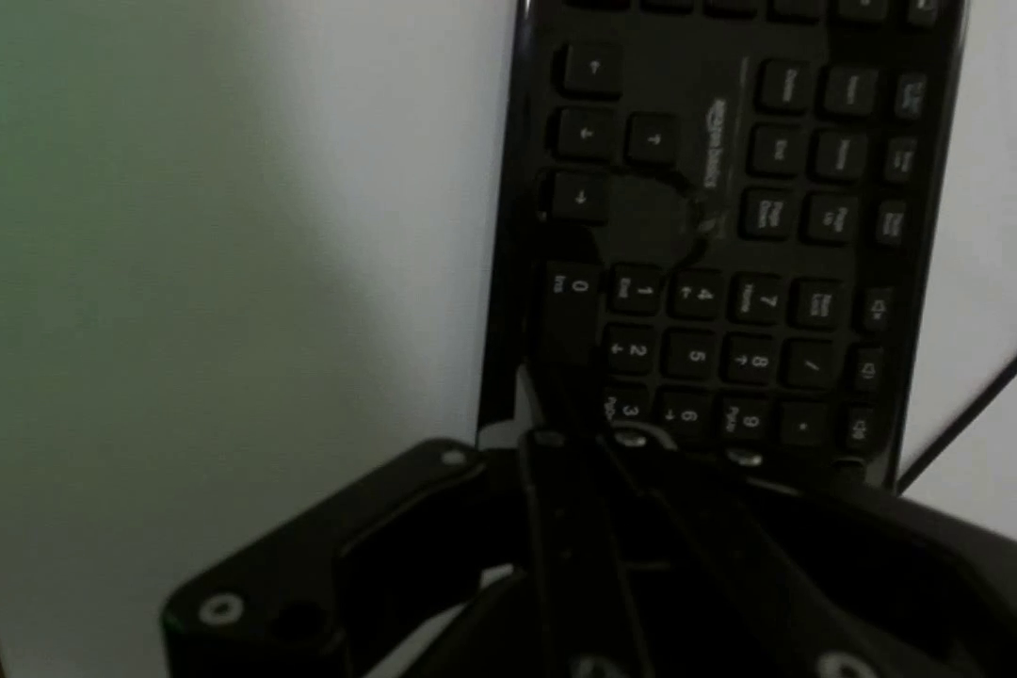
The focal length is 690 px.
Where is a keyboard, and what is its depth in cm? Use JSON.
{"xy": [696, 357], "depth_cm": 21.7}
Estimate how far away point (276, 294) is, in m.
0.224
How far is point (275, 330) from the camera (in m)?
0.226
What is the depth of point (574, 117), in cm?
20.9
